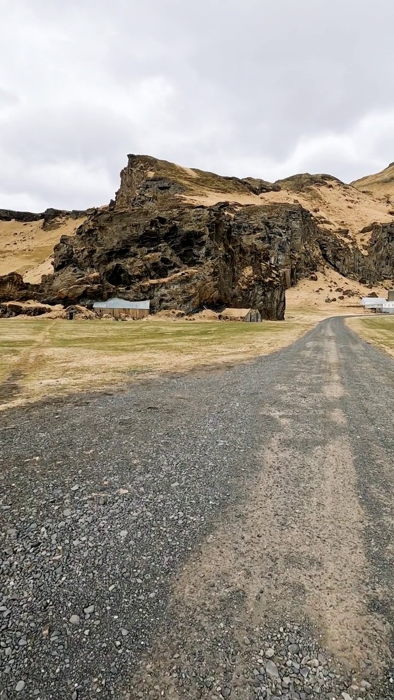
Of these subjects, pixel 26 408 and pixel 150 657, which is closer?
pixel 150 657

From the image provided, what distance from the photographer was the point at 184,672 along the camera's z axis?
2221mm

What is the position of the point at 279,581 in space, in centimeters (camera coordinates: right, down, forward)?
(78, 218, 301)

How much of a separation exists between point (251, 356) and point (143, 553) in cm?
1442

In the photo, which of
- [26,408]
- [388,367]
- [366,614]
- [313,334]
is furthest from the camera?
[313,334]

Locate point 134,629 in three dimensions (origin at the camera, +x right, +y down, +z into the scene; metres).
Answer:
(-0.49, 2.20, 2.51)

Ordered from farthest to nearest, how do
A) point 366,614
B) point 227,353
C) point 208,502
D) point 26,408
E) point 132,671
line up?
point 227,353 > point 26,408 > point 208,502 > point 366,614 > point 132,671

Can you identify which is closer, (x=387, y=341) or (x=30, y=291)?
(x=387, y=341)

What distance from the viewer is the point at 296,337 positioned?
29.2 meters

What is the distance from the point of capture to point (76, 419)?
24.3 ft

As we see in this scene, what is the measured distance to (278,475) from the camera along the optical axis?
16.1 ft

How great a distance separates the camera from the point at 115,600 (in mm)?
2775

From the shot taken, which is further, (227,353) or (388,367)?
(227,353)

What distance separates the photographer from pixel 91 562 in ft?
10.5

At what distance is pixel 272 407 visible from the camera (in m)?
8.26

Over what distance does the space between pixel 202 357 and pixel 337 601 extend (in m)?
14.2

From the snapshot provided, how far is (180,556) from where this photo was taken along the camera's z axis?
3291mm

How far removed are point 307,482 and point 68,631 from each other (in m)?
3.47

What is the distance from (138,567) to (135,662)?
2.84 feet

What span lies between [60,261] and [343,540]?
77282 mm

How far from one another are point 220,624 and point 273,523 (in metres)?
1.46

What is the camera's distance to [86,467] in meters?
5.11

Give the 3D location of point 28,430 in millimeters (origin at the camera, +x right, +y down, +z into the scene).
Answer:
(-3571, 1701, 6777)
